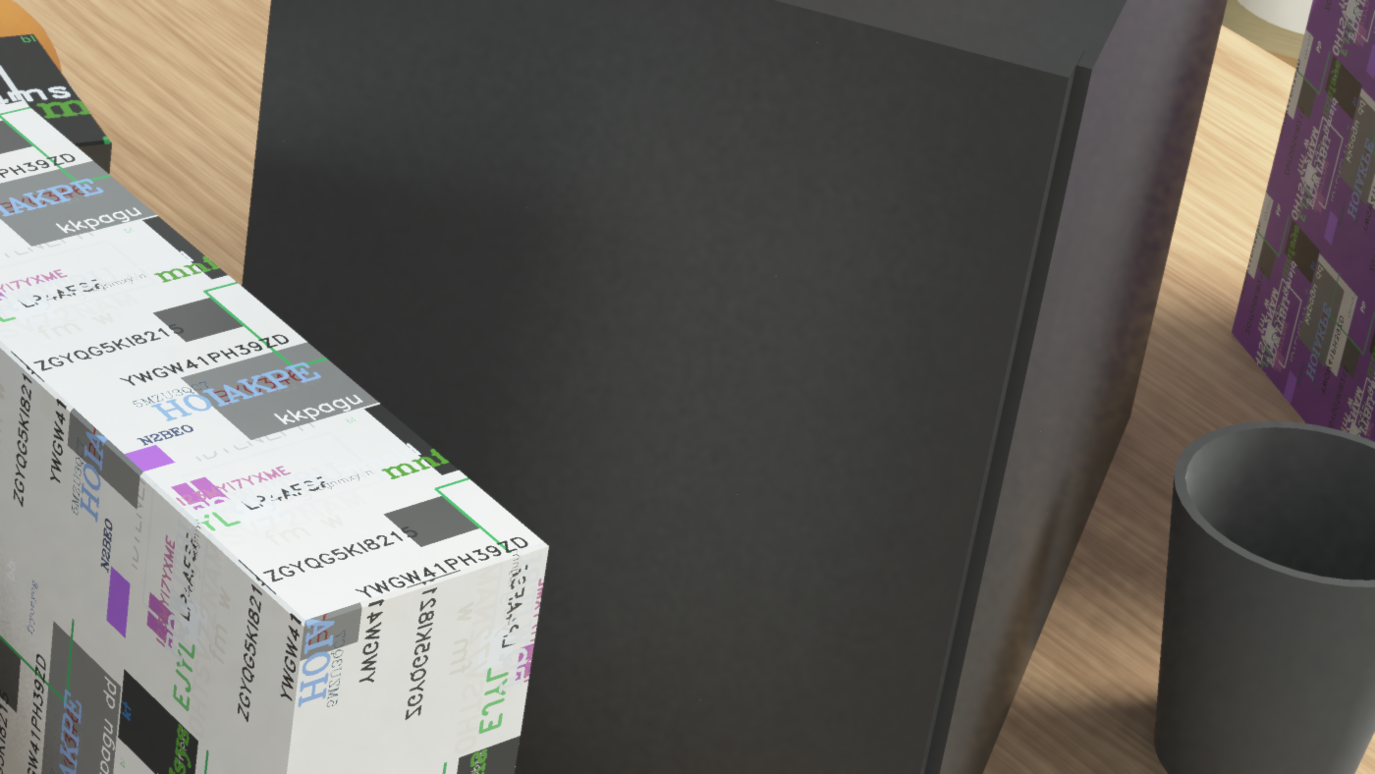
distance camera the surface at x=797, y=537
a) 97 cm
b) 47 cm
a) 97 cm
What is the true 3D distance from the surface at x=521, y=465 to the surface at x=1305, y=261?
a) 19 cm
b) 37 cm
b) 37 cm
Measure the surface at x=1109, y=135 to the surface at x=46, y=65, straight line.
a) 35 cm
b) 19 cm
a) 35 cm
i need the depth for the surface at x=46, y=65
a) 72 cm
b) 198 cm
c) 328 cm
d) 120 cm
d) 120 cm
distance camera the surface at x=1109, y=135
a) 24 cm
b) 48 cm
c) 197 cm
d) 97 cm
d) 97 cm
